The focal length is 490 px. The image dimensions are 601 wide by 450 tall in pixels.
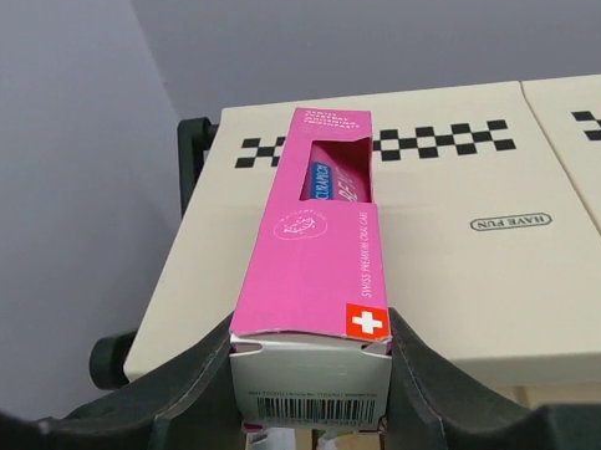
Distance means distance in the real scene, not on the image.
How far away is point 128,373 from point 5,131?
0.20 m

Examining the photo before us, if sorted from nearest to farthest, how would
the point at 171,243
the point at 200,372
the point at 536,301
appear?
1. the point at 200,372
2. the point at 536,301
3. the point at 171,243

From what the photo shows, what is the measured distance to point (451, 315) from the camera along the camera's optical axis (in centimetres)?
21.1

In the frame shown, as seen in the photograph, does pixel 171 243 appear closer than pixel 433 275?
No

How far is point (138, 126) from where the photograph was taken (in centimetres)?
47.0

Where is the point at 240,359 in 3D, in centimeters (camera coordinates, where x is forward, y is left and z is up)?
(10.8, 1.3, -3.0)

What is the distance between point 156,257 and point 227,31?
0.748 feet

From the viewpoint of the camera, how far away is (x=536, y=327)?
0.20m

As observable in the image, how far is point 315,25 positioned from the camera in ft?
1.52

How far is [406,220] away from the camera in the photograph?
267 millimetres

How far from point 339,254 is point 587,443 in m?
0.11

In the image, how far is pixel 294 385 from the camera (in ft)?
0.37

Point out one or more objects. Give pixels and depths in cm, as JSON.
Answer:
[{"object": "pink carton", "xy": [312, 256], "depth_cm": 13.5}, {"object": "beige top board", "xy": [536, 287], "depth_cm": 21.4}]

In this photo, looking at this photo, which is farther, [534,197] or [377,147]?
[377,147]

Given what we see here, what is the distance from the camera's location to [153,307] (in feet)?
0.80

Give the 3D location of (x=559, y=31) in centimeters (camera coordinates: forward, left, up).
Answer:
(43.0, -23.4, 17.5)

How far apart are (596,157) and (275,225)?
23.3 centimetres

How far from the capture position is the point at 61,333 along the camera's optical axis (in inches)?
14.46
